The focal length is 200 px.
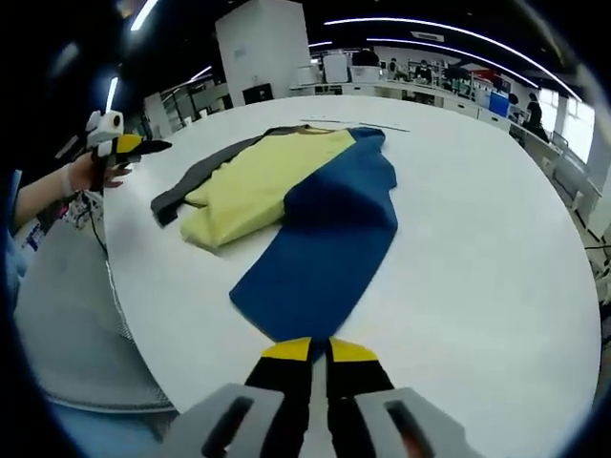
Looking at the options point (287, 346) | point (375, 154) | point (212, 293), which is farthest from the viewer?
point (375, 154)

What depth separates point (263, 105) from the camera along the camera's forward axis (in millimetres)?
928

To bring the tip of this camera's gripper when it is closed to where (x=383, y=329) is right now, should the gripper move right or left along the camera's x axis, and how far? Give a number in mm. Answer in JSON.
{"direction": "right", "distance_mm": 32}

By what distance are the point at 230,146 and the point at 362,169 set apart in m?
0.353

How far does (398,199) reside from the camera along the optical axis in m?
0.202

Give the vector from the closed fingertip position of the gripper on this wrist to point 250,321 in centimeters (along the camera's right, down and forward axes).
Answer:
(-5.8, -0.1, 0.3)

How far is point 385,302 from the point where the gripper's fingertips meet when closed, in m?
0.039

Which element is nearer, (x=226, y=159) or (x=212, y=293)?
(x=212, y=293)

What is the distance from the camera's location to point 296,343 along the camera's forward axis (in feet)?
0.322

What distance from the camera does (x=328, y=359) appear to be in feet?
0.289

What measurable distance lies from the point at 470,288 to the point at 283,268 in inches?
5.99

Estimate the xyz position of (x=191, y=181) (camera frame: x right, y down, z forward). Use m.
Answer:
(-0.226, -0.114, 0.301)

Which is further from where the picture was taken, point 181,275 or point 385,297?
point 181,275

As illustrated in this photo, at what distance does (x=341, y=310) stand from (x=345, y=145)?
27.8cm

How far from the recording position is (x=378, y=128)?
38.6 cm

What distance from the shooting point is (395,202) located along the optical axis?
199mm

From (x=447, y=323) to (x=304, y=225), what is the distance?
14.6cm

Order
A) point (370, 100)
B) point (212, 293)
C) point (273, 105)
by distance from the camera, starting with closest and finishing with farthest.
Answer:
point (212, 293) < point (370, 100) < point (273, 105)

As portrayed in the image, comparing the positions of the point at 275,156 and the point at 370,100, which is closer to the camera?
the point at 275,156

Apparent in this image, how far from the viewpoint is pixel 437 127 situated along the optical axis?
398 mm

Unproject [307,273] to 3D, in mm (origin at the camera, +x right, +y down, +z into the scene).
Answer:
(-6, 22, 151)

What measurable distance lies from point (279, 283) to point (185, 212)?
8.01 inches

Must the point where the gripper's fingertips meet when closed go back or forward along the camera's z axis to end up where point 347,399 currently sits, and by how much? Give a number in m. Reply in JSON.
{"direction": "back", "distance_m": 0.071}

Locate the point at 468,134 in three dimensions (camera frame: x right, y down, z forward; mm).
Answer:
(424, -308, 377)

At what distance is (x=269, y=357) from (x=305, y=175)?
0.212 metres

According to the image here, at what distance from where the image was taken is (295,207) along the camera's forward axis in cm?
18.0

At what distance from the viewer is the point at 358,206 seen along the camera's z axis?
171 mm
